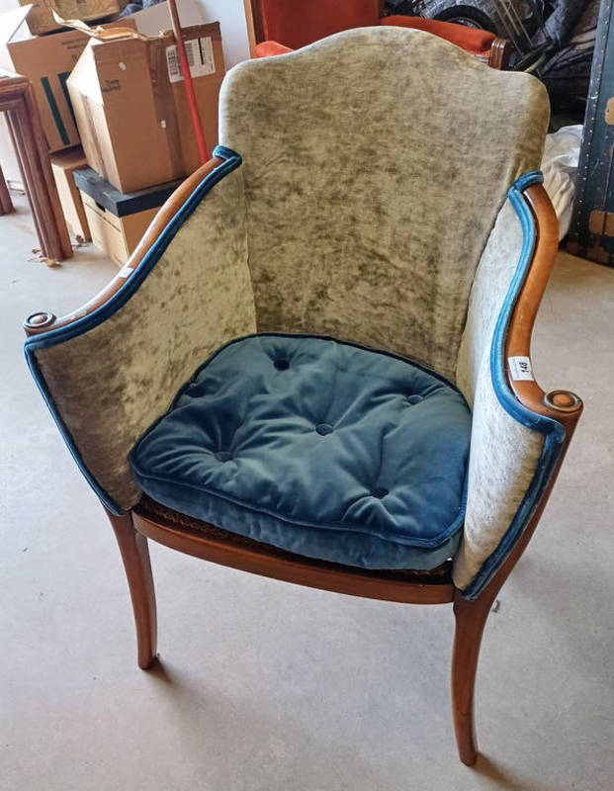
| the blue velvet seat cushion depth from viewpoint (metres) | 1.52 |
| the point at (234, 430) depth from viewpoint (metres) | 1.59 |
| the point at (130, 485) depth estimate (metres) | 1.55 |
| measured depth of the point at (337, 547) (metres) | 1.43 |
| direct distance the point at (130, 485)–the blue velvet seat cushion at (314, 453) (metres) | 0.26 |
